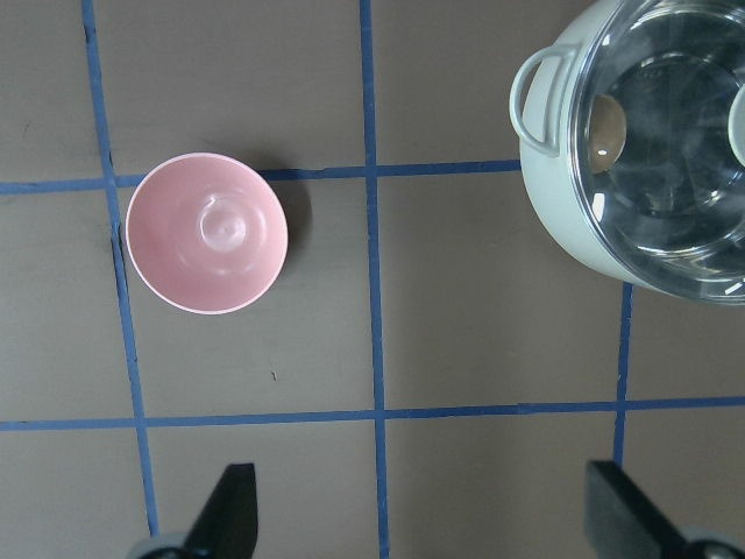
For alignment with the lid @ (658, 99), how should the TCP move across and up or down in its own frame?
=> The gripper should go 223 millimetres right and 178 millimetres up.
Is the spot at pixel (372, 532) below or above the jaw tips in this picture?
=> In the picture, the spot at pixel (372, 532) is below the jaw tips.
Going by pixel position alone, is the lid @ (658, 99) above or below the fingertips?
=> The lid @ (658, 99) appears above the fingertips in the 2D image.
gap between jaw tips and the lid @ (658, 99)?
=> Around 418 millimetres to the lid @ (658, 99).
